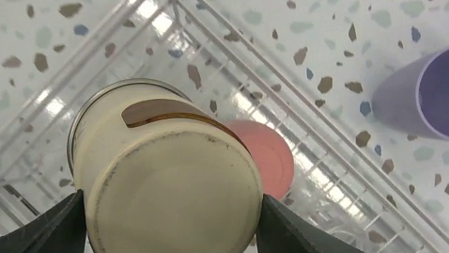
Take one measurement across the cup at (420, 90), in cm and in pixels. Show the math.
True size ~ 6.4 cm
Endpoints: (420, 58), (420, 135)
Size in the image = 135 - 58 = 77 px
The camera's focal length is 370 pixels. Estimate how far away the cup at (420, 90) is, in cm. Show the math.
Distance from the camera = focal length * true size / size in the image = 370 * 6.4 / 77 = 30.8 cm
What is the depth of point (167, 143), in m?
0.123
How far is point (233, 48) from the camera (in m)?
0.400
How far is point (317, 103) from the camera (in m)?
0.397
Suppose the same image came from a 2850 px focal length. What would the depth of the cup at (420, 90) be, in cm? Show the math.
Distance from the camera = focal length * true size / size in the image = 2850 * 6.4 / 77 = 236.9 cm
